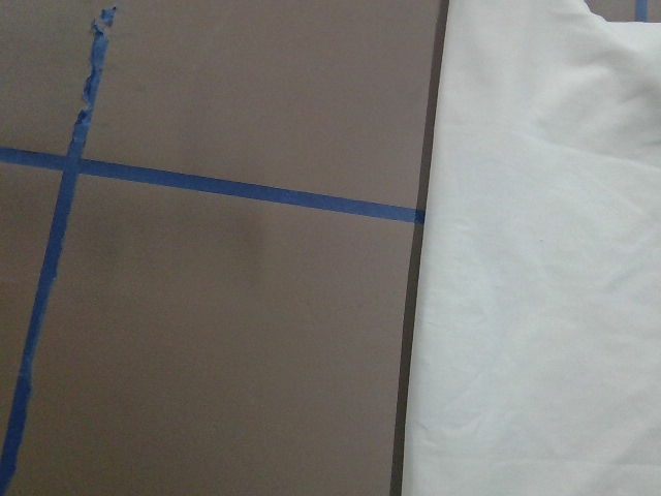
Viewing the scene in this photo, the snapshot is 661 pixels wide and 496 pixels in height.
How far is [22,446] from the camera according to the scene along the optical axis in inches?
11.42

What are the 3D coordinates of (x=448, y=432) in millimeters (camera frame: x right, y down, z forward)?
(76, 118, 312)

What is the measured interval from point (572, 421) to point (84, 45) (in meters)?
0.42

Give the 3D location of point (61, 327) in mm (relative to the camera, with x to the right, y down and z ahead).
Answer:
(-169, 48, 302)

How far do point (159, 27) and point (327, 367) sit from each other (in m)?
0.26

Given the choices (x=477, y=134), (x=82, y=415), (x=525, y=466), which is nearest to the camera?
(x=82, y=415)

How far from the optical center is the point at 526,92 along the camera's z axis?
0.36m

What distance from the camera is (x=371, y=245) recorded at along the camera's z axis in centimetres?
32.9

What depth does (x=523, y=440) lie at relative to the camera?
0.32m

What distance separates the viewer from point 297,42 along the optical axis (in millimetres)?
343

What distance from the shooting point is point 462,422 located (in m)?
0.31

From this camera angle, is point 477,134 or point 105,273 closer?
point 105,273

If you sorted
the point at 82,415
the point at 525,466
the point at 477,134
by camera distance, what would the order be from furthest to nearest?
the point at 477,134 → the point at 525,466 → the point at 82,415

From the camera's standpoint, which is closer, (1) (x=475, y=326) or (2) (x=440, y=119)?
(1) (x=475, y=326)

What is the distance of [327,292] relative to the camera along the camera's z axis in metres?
0.32

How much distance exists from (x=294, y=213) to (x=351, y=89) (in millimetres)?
99

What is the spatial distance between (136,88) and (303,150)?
12.0 cm

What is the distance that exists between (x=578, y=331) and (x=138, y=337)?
295 millimetres

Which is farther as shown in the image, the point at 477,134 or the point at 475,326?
the point at 477,134

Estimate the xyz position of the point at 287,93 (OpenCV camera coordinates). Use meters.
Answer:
(-0.030, -0.110, 0.337)

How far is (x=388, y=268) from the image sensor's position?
0.33m

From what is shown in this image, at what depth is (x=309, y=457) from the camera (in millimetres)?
306

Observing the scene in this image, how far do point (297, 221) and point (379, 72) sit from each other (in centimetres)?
12.4
